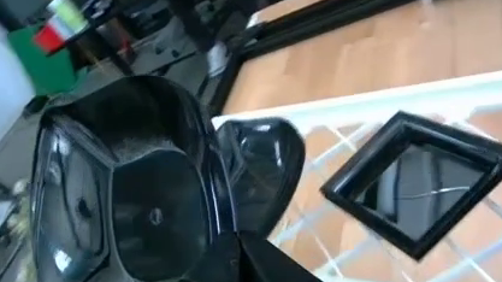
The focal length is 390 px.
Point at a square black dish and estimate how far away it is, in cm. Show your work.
Pixel: (418, 183)
Opposite edges: (368, 227), (464, 131)
Size in pixels = √((464 − 368)² + (227 − 131)²) = 136 px
Physical size ≈ 6.4 cm
Distance = focal length × physical size ÷ size in pixels = 390 × 6.4 ÷ 136 = 18.4 cm
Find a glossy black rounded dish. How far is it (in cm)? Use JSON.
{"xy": [125, 221], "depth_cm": 14.7}
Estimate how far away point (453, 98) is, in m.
0.219
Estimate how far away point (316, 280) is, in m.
0.075
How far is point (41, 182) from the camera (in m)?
0.161
